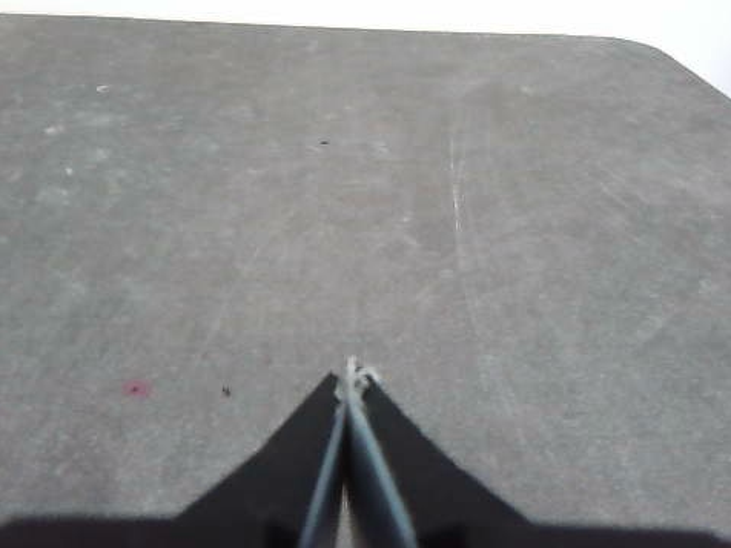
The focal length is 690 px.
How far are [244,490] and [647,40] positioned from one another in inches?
31.03

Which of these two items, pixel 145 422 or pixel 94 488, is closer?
pixel 94 488

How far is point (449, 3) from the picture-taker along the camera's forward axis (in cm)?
71.0

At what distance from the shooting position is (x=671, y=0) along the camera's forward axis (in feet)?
2.379

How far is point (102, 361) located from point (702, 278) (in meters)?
0.315

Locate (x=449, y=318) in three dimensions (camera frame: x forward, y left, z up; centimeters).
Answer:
(34.2, -4.1, -2.2)

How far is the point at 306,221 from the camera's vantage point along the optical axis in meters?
0.405

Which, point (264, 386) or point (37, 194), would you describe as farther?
point (37, 194)

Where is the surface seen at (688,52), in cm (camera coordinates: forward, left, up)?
(76.1, -35.4, 24.3)

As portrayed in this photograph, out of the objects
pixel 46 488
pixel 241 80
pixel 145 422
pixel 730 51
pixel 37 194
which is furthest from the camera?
pixel 730 51

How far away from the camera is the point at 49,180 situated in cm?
42.0

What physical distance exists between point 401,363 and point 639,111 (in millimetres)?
396

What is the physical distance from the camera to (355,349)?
0.318 meters

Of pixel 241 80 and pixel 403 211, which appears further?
pixel 241 80

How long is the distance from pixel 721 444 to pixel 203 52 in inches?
20.83

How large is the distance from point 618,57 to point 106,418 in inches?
25.28

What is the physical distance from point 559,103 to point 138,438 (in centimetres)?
46.5

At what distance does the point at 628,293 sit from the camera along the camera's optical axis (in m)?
0.370

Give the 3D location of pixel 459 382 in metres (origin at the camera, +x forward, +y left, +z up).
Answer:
(0.306, -0.041, -0.048)

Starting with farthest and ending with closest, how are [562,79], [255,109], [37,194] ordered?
[562,79] → [255,109] → [37,194]

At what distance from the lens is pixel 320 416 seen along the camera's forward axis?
0.353 feet

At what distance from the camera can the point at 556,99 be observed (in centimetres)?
60.2

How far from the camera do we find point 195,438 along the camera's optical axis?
0.884 ft
